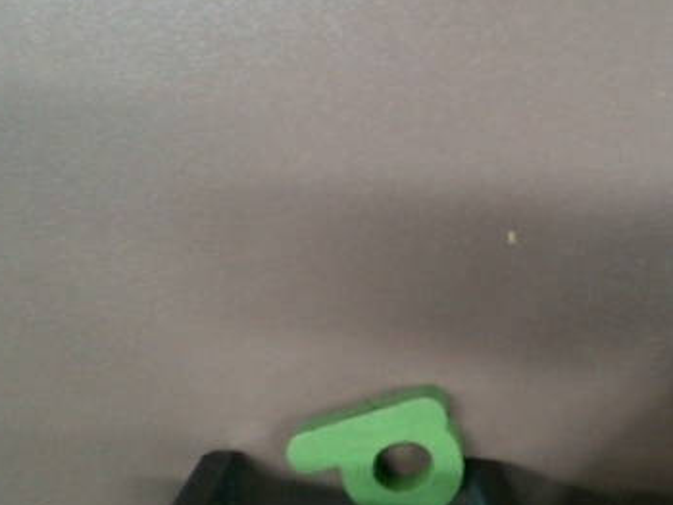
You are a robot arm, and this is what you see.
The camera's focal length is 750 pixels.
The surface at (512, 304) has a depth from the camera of 14 cm.
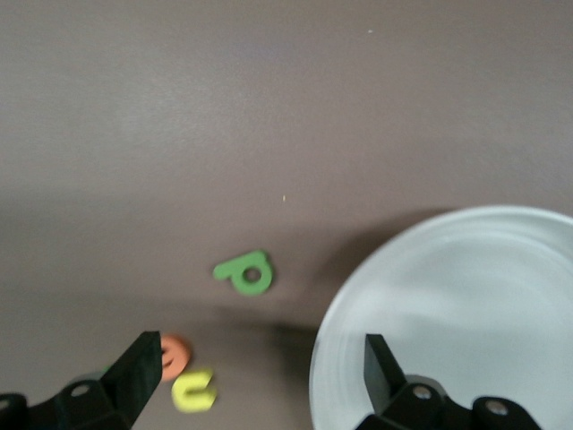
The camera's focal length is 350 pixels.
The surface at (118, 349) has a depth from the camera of 22 cm.
